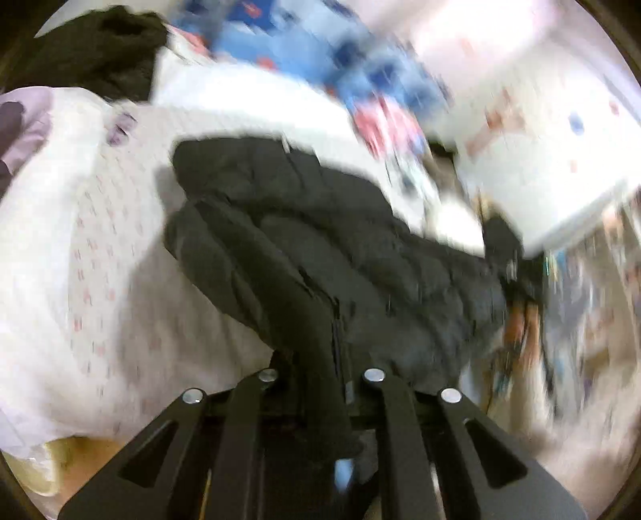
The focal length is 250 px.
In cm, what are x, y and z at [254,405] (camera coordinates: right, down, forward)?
(-2.2, 4.5, 7.2)

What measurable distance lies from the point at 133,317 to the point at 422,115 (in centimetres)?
188.9

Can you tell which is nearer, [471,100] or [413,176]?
[413,176]

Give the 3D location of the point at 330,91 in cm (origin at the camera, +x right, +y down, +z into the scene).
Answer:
(4.8, -90.7, 102.1)

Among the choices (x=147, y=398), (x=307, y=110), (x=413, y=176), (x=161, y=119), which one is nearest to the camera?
(x=147, y=398)

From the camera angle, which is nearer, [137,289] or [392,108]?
[137,289]

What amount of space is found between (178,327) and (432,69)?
5.572 ft

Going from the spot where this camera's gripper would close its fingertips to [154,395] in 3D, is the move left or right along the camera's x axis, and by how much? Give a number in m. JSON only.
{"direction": "left", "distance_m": 0.188}

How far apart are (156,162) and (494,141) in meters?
1.99

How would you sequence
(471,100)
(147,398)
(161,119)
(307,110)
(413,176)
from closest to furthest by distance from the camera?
(147,398)
(161,119)
(307,110)
(413,176)
(471,100)

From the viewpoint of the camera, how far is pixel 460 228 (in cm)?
83.2

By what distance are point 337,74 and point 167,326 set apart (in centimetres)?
134.0

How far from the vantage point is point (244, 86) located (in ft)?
2.18

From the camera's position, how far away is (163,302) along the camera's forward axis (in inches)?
10.82

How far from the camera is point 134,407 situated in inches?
7.30

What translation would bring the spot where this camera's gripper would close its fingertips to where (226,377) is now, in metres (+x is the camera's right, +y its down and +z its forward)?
(-0.118, 0.099, 0.144)

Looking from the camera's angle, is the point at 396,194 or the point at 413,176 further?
the point at 413,176

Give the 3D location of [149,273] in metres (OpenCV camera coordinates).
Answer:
(-0.235, 0.005, 0.284)

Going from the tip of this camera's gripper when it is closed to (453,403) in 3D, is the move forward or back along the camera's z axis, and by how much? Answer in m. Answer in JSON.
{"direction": "back", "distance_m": 0.058}

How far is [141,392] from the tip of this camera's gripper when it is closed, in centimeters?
23.6

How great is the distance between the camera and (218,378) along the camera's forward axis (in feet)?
0.88

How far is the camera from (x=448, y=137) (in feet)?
5.28

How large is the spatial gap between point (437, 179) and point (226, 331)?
48.50 inches

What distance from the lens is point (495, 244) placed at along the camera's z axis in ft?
4.21

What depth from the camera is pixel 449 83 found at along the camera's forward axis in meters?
1.14

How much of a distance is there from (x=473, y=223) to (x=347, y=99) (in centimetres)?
82.8

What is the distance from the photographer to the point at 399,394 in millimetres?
80
